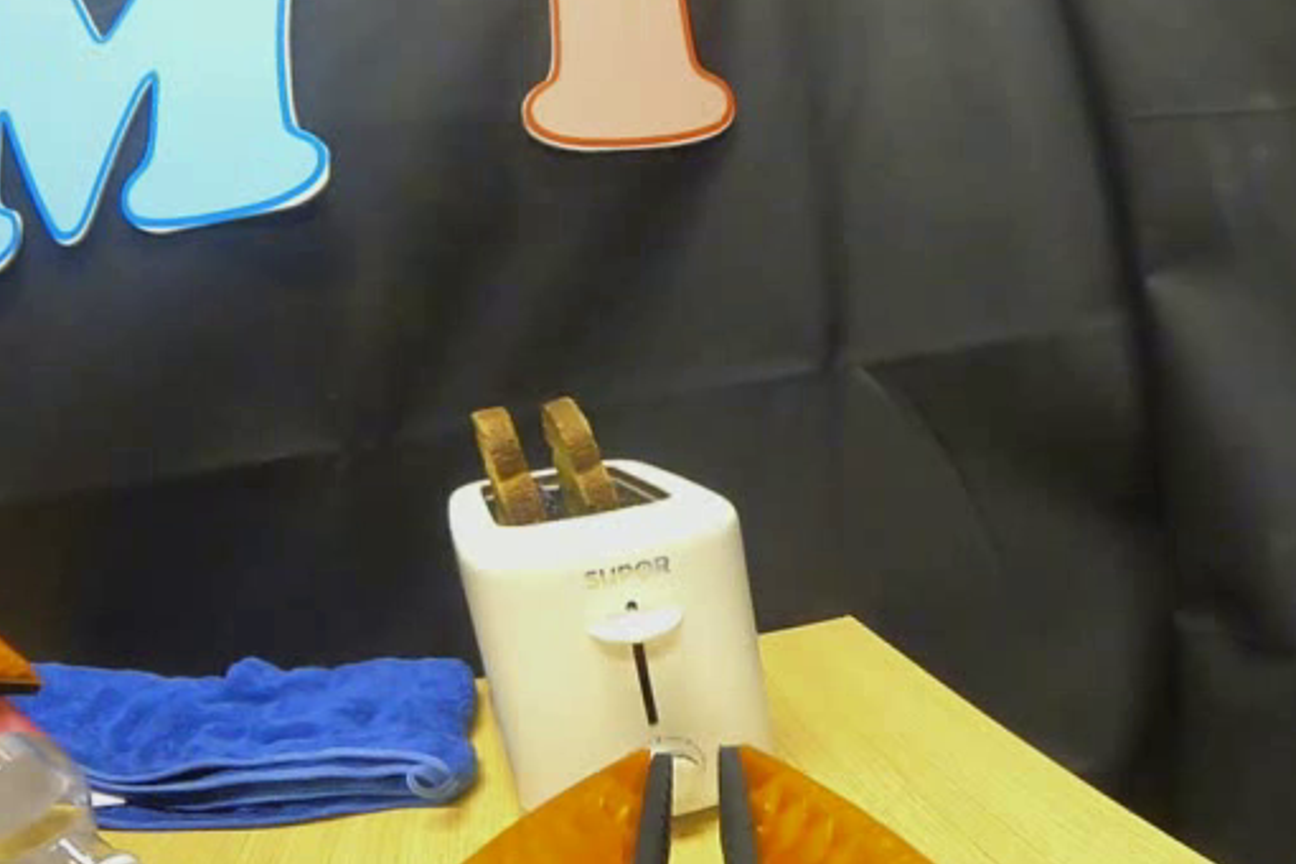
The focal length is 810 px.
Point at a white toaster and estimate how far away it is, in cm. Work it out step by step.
Position in the image: (608, 593)
Opposite edges: (484, 663), (753, 618)
Size in pixels = sqrt((753 - 484)^2 + (663 - 618)^2) = 273 px
True size: about 11.5 cm
Distance from the camera = focal length * true size / size in pixels = 810 * 11.5 / 273 = 34.1 cm
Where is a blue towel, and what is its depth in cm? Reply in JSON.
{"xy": [268, 745], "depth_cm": 36.0}
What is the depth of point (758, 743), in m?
0.344
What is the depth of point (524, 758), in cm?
32.3
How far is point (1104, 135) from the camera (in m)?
0.488
